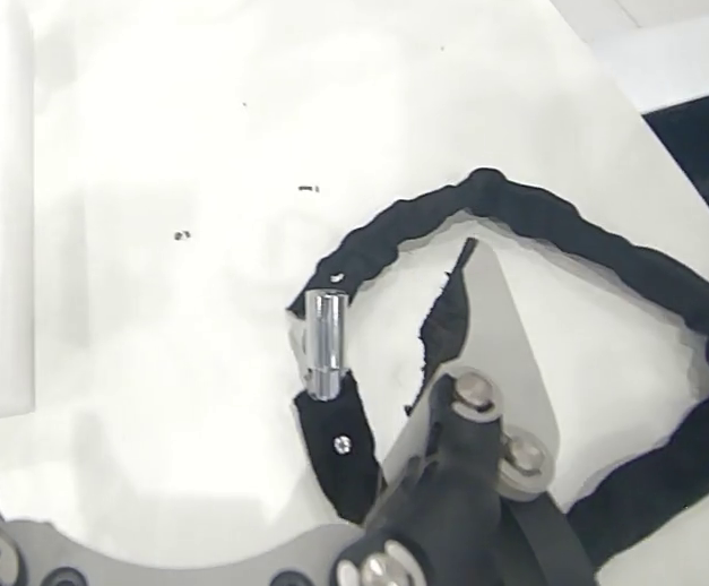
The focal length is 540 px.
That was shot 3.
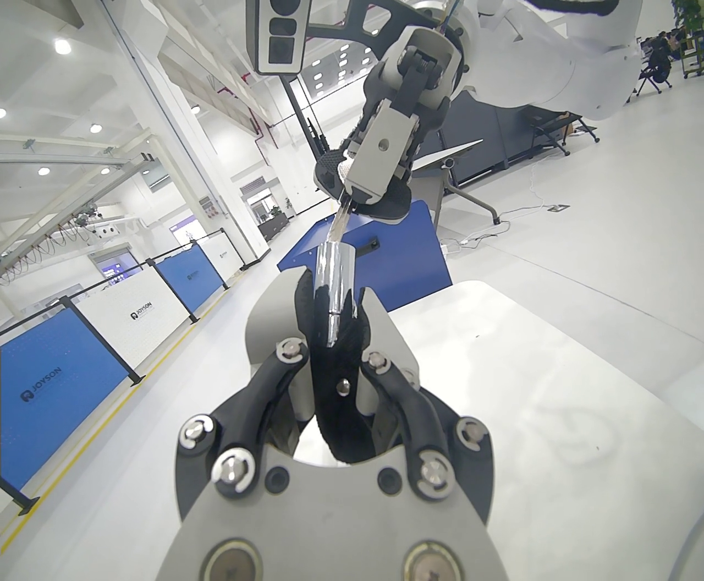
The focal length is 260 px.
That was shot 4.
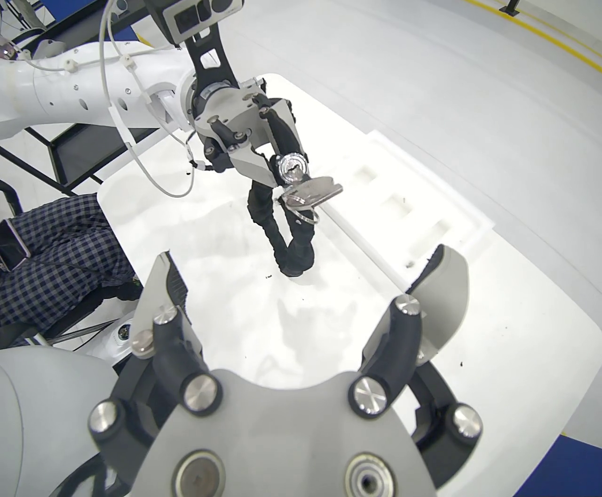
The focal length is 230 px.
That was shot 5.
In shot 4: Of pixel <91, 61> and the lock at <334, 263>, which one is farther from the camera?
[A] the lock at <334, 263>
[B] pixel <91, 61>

[B]

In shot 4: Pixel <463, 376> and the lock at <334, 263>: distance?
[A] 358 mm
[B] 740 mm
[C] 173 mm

[A]

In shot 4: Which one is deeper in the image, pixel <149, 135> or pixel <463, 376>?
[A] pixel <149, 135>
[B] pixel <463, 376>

[A]

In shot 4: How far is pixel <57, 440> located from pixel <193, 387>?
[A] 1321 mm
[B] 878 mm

[A]

